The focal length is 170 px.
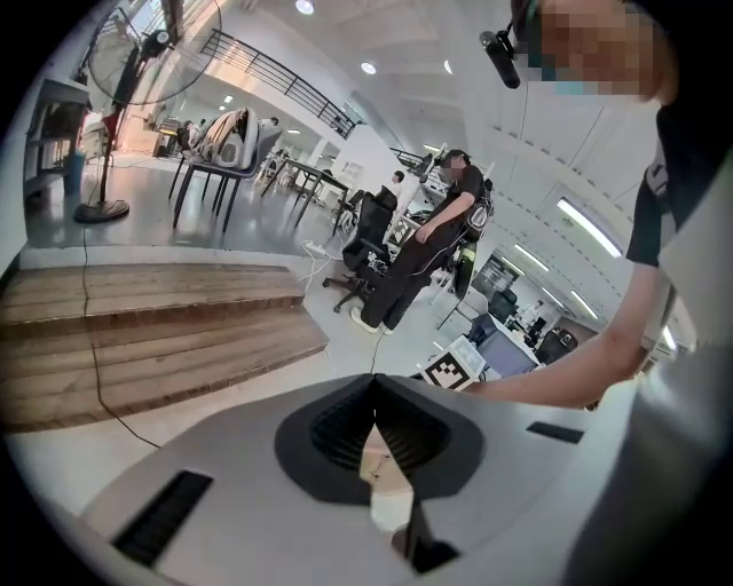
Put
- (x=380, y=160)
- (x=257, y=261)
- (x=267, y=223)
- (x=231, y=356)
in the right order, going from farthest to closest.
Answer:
(x=380, y=160) > (x=267, y=223) > (x=257, y=261) > (x=231, y=356)

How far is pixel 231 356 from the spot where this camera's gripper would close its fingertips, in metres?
0.82

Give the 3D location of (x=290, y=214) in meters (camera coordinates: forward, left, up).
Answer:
(2.241, 1.142, 1.070)

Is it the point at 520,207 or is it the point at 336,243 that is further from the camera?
the point at 520,207

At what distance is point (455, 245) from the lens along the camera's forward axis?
113.5 centimetres

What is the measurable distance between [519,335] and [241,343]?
9.142ft

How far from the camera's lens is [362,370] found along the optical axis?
110.3cm

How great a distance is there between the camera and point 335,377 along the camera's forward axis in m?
0.95

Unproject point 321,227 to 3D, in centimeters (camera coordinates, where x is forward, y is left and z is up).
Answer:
(257.8, 76.6, 97.5)

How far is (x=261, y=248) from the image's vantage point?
1.09 m

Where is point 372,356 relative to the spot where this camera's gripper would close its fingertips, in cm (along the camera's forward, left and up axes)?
(116.4, -1.3, -46.6)

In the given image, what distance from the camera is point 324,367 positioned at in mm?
959

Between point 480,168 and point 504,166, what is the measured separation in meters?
1.46

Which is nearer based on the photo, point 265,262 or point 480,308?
point 265,262

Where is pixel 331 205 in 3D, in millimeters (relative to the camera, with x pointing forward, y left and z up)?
(5147, 1230, 2679)

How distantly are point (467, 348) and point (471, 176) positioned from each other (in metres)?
1.23

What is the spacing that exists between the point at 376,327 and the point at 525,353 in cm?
158.9

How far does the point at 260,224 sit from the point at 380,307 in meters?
1.34

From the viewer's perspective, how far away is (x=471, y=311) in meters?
2.40

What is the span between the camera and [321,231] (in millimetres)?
2323

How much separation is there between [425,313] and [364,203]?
2.03 m

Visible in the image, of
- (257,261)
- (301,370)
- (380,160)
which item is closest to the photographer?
(301,370)

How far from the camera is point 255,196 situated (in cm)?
212.2

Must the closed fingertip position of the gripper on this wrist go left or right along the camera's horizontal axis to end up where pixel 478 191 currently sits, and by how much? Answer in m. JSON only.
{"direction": "right", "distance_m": 0.714}

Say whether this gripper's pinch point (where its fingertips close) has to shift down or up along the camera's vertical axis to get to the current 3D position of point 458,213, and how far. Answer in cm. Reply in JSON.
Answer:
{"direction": "up", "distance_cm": 54.6}

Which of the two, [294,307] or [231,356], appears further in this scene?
[294,307]

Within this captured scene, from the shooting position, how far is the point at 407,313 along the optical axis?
2349mm
